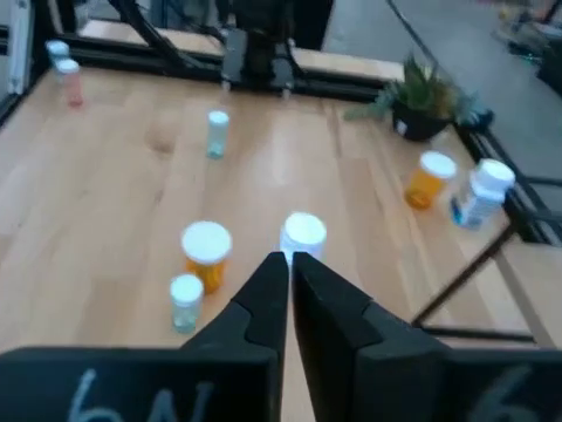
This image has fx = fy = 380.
Input: To pass between the white bottle @ (477, 201) and the small white-capped medicine bottle @ (185, 288) without going around either, which side of the small white-capped medicine bottle @ (185, 288) should the fingers skim past, left or right?
Output: Right.
Input: Applying a synthetic depth-of-field filter focused right near the lens, which would lose more detail, the small white-capped medicine bottle @ (185, 288) or the white bottle @ (477, 201)?
Output: The white bottle.
Input: Which direction should the white bottle @ (477, 201) be pushed, away from the camera or toward the camera, so it ends up the same distance from the lens as the small white-capped medicine bottle @ (185, 288)?
Output: Toward the camera.
Input: In a left-right mirrored copy of the photo, which side of the white bottle @ (477, 201) is the small white-capped medicine bottle @ (185, 288) on, right or left?
Output: Right.
